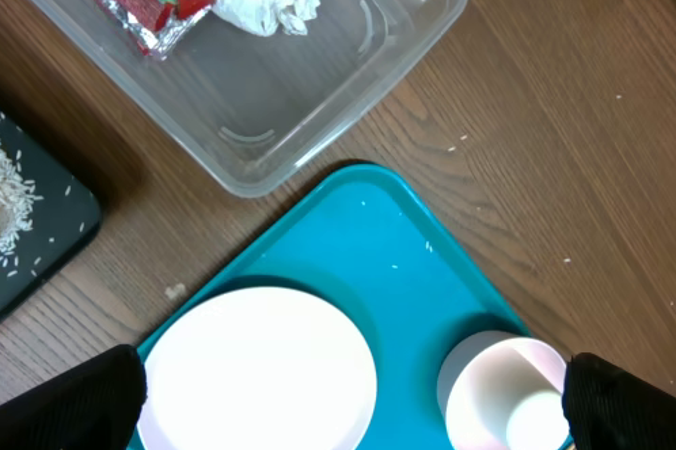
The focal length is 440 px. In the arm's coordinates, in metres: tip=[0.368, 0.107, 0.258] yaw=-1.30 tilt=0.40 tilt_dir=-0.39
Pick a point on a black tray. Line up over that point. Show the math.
Black tray: at (65, 213)
Going straight down, the gripper lands at: (269, 211)
Offset right in the image ≈ -0.143 m
Offset up in the image ≈ 0.002 m
Image right, in the arm's axes = (cos(yaw), sin(yaw)) = (cos(-1.30), sin(-1.30)) = (0.267, -0.964)
Image up, in the arm's axes = (-sin(yaw), cos(yaw)) = (0.964, 0.267)
Move = offset right × image right + offset up × image up = -0.143 × (0.267, -0.964) + 0.002 × (0.964, 0.267) = (-0.036, 0.138) m
New position = tip + move = (0.368, 0.107) + (-0.036, 0.138) = (0.332, 0.245) m
Distance to move = √((-0.036)² + 0.138²) = 0.143 m
Lined up before moving (within 0.02 m)? 0.143 ≥ 0.02, so no
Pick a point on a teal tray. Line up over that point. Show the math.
Teal tray: at (359, 247)
Going straight down, the gripper lands at: (269, 211)
Offset right in the image ≈ 0.072 m
Offset up in the image ≈ -0.031 m
Image right, in the arm's axes = (cos(yaw), sin(yaw)) = (cos(-1.30), sin(-1.30)) = (0.267, -0.964)
Image up, in the arm's axes = (-sin(yaw), cos(yaw)) = (0.964, 0.267)
Move = offset right × image right + offset up × image up = 0.072 × (0.267, -0.964) + (-0.031) × (0.964, 0.267) = (-0.011, -0.078) m
New position = tip + move = (0.368, 0.107) + (-0.011, -0.078) = (0.357, 0.029) m
Distance to move = √((-0.011)² + (-0.078)²) = 0.079 m
Lined up before moving (within 0.02 m)? 0.079 ≥ 0.02, so no
